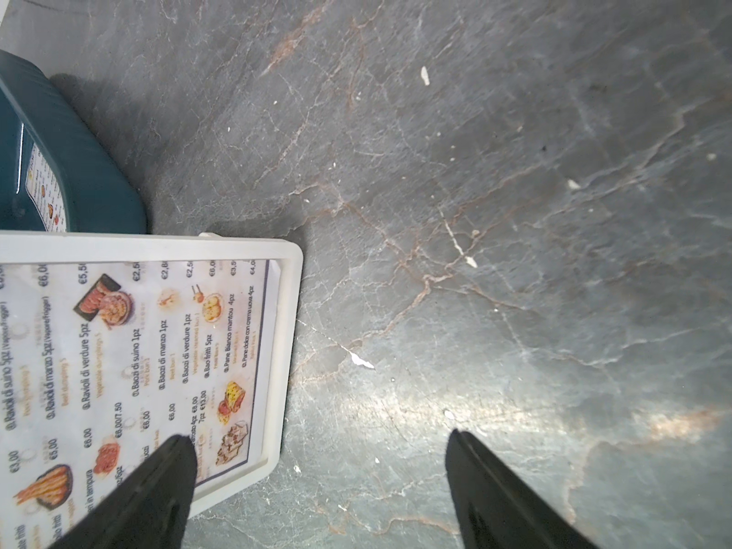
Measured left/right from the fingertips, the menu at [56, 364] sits 11.3 cm left.
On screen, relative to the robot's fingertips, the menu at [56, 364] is higher.
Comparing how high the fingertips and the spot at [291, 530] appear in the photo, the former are higher.
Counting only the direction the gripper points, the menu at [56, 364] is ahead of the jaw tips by 3.7 cm.
